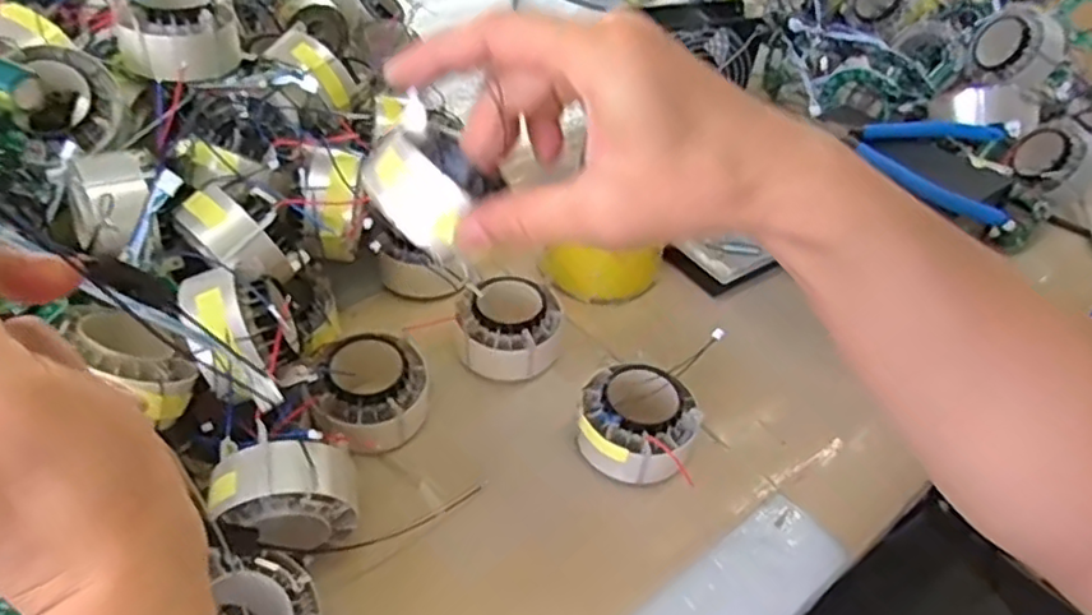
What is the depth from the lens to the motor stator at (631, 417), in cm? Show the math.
Edge pixels: (576, 424), (701, 424)
Physical size across the line of sight ≈ 7.1 cm
Size in the image = 701 - 576 = 125 px
Focal length ≈ 770 px
Depth = focal length * physical size / size in the image = 770 * 7.1 / 125 = 43.7 cm
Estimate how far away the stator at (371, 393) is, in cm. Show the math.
Edge pixels: (371, 332), (371, 455)
Physical size across the line of sight ≈ 6.9 cm
Size in the image = 455 - 332 = 123 px
Depth = focal length * physical size / size in the image = 770 * 6.9 / 123 = 43.2 cm
